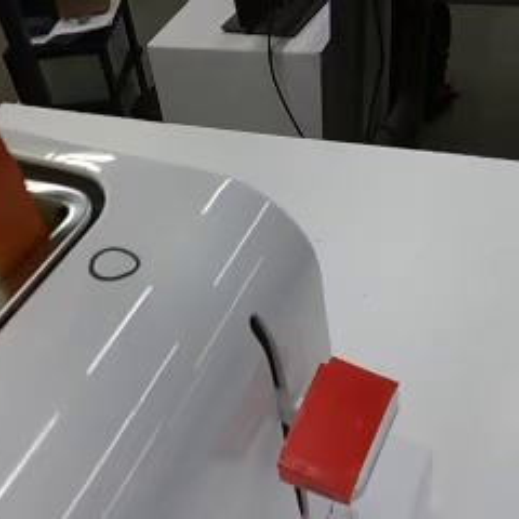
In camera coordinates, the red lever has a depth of 6.4 inches.
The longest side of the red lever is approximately 1.3 inches.
